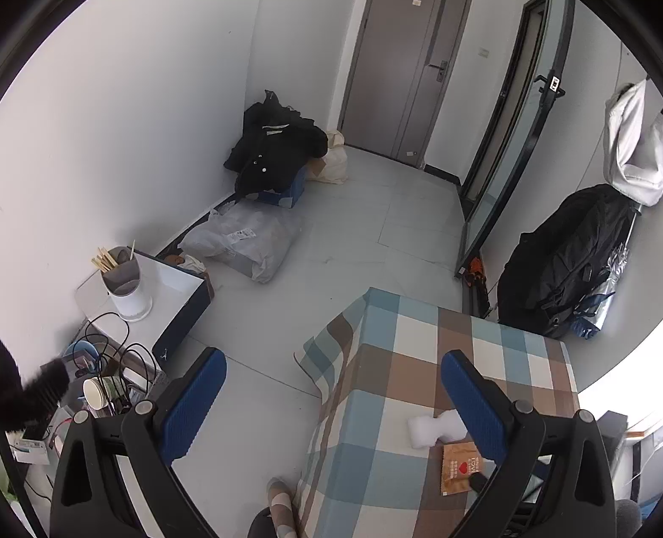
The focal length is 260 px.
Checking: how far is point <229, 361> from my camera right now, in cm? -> About 67.0cm.
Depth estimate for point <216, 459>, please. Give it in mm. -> About 470mm.
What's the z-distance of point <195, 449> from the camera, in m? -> About 0.472m.
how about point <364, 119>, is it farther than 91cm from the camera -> Yes.
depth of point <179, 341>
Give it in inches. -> About 21.3in.
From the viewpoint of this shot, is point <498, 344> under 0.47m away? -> Yes.
